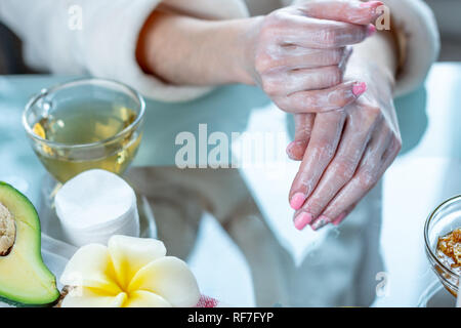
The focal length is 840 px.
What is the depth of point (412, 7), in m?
0.71
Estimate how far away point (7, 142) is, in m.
0.71
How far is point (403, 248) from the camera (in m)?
0.58
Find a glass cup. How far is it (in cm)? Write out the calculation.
Position in the image: (85, 126)
Edges: (27, 133), (143, 118)
Size in the image = √((143 − 27)² + (133 − 118)²) = 117 px
Real size ≈ 9.3 cm
Distance from the camera = focal length × real size ÷ size in the image = 840 × 9.3 ÷ 117 = 66.8 cm
